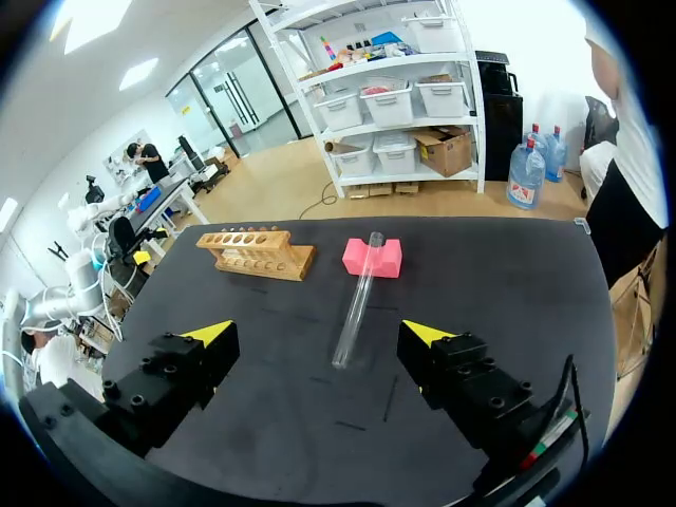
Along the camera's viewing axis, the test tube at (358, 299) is 0.30 meters out.
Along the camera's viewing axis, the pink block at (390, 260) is 0.29 meters out.
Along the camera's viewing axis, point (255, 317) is 0.35 meters out.
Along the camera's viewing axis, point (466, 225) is 0.32 meters out.
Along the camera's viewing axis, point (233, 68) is 2.63 meters out.
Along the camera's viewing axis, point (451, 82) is 0.83 meters out.
